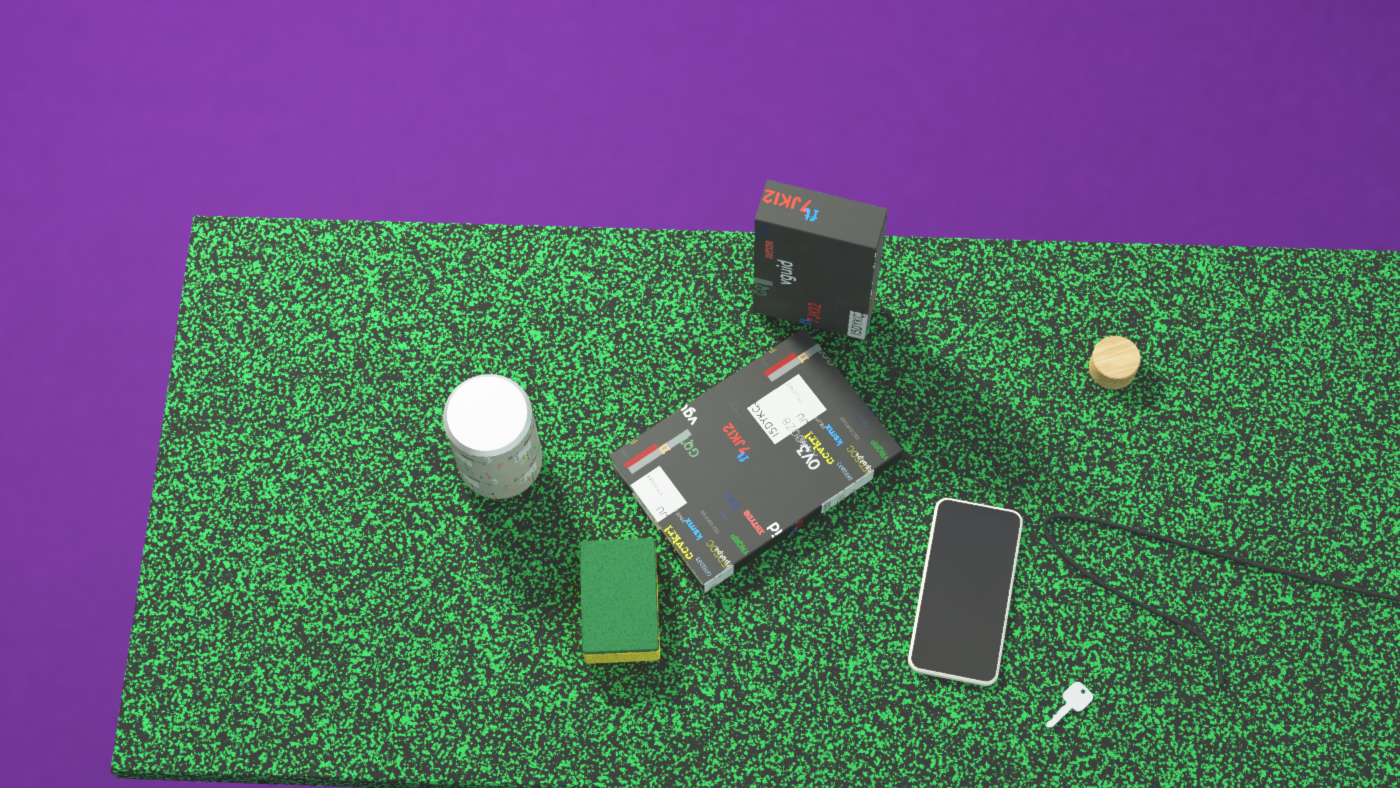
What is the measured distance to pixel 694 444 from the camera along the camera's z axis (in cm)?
183.8

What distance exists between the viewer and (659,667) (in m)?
1.784

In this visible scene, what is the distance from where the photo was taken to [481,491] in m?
1.830

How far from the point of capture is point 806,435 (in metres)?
1.839

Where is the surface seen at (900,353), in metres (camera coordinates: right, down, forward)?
(0.179, -0.036, 1.892)

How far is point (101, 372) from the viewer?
2.671 m

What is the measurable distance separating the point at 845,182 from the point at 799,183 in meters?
0.060

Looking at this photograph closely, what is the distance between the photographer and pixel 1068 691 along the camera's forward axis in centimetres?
176.7

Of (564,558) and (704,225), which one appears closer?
(564,558)

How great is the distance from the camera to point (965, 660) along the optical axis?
1.774 metres

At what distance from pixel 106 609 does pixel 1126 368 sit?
1319 mm

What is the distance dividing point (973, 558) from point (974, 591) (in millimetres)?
29

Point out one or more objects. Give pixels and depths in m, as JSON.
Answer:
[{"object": "can", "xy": [493, 436], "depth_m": 1.749}, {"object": "box", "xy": [817, 258], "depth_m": 1.776}]

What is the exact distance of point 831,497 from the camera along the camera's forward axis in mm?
1817

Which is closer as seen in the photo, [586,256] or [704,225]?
[586,256]

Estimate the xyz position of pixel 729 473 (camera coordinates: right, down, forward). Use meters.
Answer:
(0.025, 0.068, 1.827)

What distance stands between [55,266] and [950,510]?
4.614 ft

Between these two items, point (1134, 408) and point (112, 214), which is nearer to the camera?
point (1134, 408)
